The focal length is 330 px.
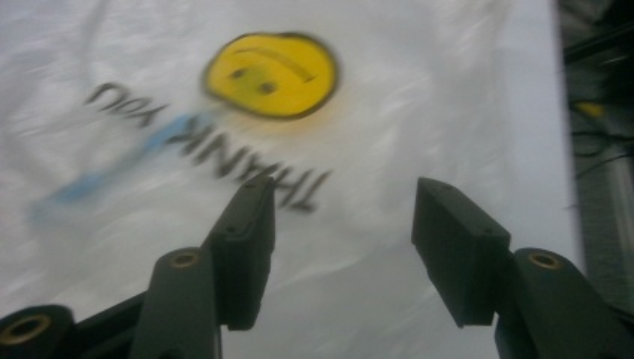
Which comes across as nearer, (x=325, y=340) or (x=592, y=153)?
(x=325, y=340)

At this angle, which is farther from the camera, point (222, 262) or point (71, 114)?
point (71, 114)

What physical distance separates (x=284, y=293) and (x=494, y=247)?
0.420 ft

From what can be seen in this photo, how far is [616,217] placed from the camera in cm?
88.2

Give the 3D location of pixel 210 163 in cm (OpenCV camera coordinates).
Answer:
(-7.3, -1.2, 22.3)

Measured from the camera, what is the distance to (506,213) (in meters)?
0.196

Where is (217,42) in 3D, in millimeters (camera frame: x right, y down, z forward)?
(-90, -127, 296)

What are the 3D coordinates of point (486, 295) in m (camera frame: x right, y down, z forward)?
(0.038, 0.026, 0.072)

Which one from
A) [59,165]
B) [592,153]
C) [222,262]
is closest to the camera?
[222,262]

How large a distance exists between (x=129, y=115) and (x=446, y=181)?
23.9 cm

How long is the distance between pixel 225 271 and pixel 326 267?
0.390 feet

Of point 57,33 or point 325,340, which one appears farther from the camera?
point 57,33

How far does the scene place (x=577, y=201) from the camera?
0.913m

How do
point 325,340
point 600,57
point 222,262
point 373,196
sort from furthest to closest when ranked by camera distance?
point 600,57 → point 373,196 → point 325,340 → point 222,262

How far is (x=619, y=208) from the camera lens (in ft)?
2.935

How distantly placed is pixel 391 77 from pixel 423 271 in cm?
15.7

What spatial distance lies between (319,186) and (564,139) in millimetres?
173

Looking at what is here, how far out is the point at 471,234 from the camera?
0.071m

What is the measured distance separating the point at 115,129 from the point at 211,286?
9.22 inches

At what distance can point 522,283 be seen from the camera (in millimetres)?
63

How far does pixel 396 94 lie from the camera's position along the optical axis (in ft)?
0.821

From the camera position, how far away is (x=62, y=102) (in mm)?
262

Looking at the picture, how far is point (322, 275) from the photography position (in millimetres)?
180
